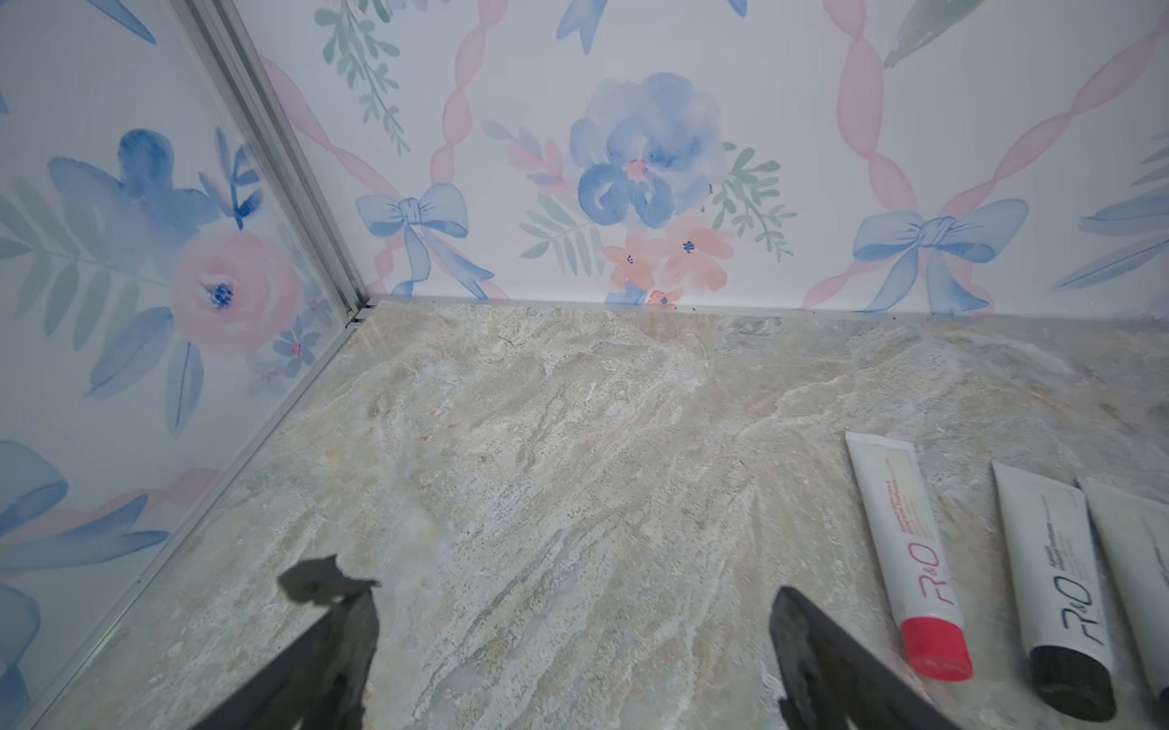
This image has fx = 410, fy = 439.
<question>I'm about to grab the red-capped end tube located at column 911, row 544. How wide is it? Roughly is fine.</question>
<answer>Approximately 0.04 m.</answer>
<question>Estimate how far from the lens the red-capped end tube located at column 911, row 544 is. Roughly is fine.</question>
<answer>0.26 m.</answer>
